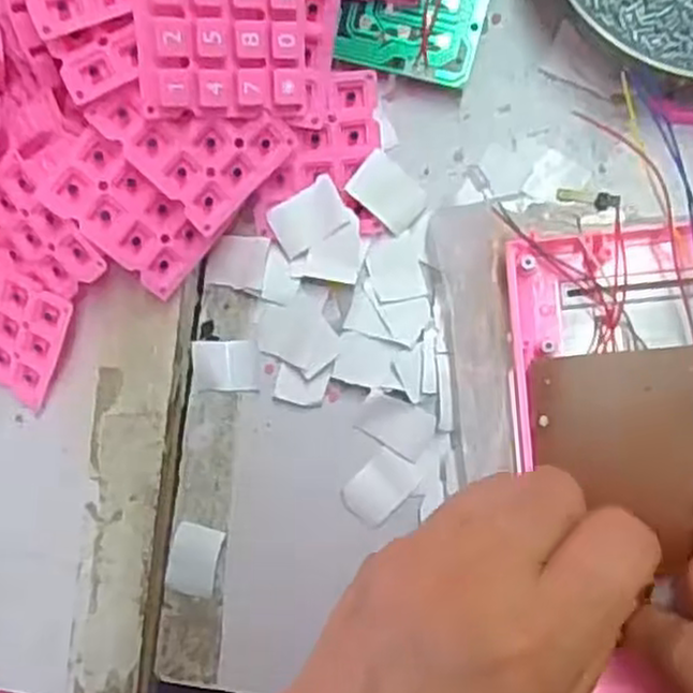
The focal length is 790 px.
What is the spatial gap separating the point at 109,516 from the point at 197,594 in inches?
1.88

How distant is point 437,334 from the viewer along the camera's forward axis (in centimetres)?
30.6

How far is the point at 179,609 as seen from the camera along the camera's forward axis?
0.320m

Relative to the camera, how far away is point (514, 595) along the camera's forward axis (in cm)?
20.2

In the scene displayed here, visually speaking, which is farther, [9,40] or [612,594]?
[9,40]

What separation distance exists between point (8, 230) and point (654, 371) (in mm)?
237

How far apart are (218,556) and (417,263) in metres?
0.143

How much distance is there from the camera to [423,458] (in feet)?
1.011

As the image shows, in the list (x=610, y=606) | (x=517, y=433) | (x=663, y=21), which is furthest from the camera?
(x=663, y=21)

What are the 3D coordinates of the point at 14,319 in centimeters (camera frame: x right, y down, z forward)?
(-12.6, -1.0, 30.1)

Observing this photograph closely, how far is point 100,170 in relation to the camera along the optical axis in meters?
0.284

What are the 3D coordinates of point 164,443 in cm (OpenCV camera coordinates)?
(-7.2, 3.8, 31.1)

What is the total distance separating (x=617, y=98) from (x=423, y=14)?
0.081 m

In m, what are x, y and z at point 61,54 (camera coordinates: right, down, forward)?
(-0.096, -0.098, 0.271)

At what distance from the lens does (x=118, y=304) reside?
31.5 cm

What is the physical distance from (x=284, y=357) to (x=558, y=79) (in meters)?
0.152

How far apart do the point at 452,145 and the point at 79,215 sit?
0.144 metres

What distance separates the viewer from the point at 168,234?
0.296 meters

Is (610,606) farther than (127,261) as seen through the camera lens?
No

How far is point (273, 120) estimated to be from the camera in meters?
0.293

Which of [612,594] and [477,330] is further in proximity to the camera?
[477,330]

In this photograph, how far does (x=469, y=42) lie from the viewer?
0.307 metres

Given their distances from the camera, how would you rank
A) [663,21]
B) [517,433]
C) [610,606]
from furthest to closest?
1. [663,21]
2. [517,433]
3. [610,606]
